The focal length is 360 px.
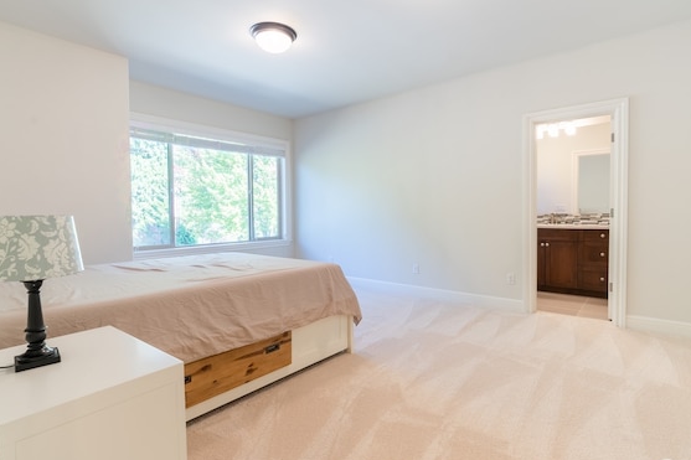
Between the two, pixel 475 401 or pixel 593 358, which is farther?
pixel 593 358

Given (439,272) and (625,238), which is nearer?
(625,238)

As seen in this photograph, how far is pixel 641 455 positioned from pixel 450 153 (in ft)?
10.2

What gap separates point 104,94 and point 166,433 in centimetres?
324

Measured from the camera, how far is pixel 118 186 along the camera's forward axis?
338 centimetres

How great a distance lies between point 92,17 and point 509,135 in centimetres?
369

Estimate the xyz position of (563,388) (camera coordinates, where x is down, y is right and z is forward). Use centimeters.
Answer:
(93, 128, 210)

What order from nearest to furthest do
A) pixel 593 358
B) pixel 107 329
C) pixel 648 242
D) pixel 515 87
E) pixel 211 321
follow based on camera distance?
pixel 107 329 → pixel 211 321 → pixel 593 358 → pixel 648 242 → pixel 515 87

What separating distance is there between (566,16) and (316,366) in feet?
10.3

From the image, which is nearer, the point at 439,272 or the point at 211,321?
the point at 211,321

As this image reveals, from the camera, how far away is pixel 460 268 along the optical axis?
402 centimetres

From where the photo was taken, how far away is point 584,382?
2.16 meters

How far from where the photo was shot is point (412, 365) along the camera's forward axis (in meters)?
2.48

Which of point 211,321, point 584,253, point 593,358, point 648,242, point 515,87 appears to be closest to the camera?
point 211,321

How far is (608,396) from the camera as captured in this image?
2004 millimetres

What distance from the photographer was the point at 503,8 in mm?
2517

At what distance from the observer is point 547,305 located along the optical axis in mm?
3916

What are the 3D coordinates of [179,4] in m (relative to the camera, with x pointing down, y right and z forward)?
(-1.55, -1.14, 2.47)

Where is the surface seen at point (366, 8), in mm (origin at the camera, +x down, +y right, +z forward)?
(-1562, 150, 2513)

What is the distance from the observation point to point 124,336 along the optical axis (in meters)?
1.39

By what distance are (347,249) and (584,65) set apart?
133 inches

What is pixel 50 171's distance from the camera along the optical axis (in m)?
3.01

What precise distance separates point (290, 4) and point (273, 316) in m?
2.10
